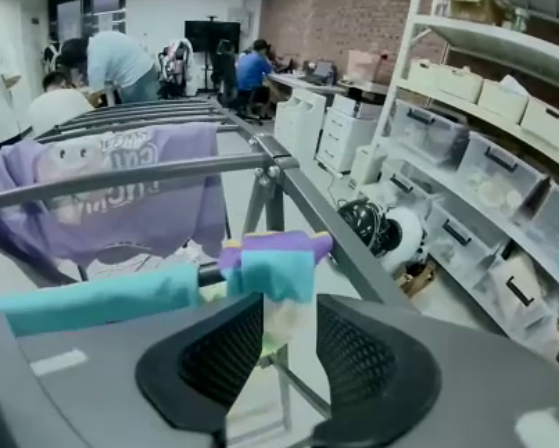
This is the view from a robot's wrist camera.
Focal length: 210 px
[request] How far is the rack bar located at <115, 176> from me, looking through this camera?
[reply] It's roughly 185 mm from the lens.
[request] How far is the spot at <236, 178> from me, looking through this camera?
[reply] It's roughly 1784 mm from the lens.
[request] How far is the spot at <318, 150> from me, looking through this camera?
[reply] It's roughly 2185 mm from the lens.
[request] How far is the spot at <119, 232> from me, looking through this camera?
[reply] It's roughly 310 mm from the lens.
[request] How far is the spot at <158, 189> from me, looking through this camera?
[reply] It's roughly 309 mm from the lens.
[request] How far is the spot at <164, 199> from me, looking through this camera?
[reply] It's roughly 321 mm from the lens.
